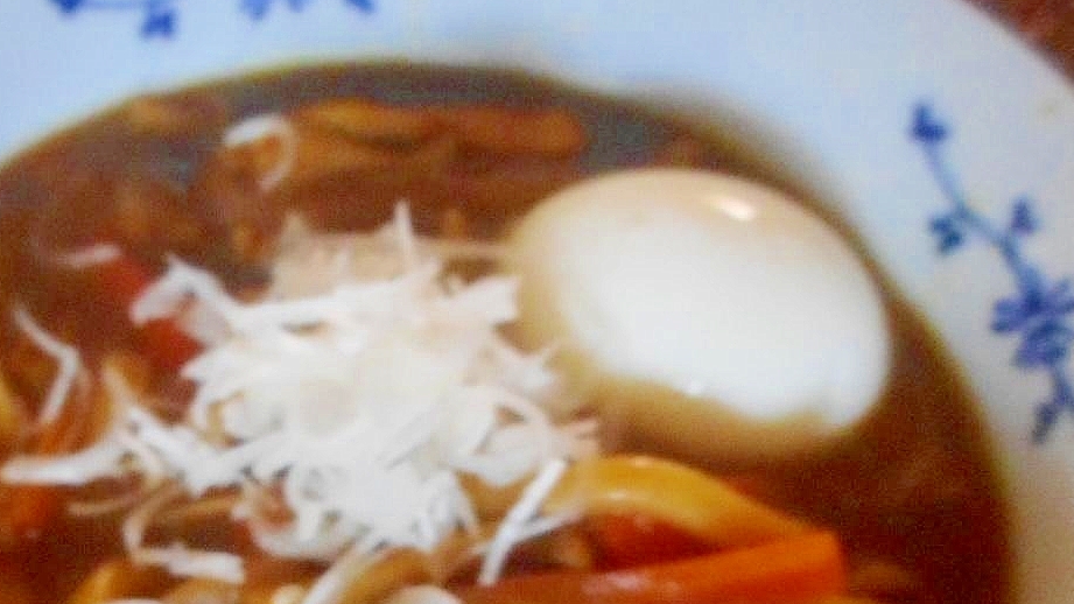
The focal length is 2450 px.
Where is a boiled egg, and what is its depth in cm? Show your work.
Position in the image: (701, 310)
Edges: (511, 236), (884, 381)
Size in pixels = sqrt((884 - 511)^2 + (381 - 236)^2) = 400 px
True size ≈ 5.2 cm
Distance = focal length * true size / size in pixels = 2450 * 5.2 / 400 = 31.9 cm
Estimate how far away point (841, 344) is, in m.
0.32
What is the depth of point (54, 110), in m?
0.35
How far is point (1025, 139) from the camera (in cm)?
30.4
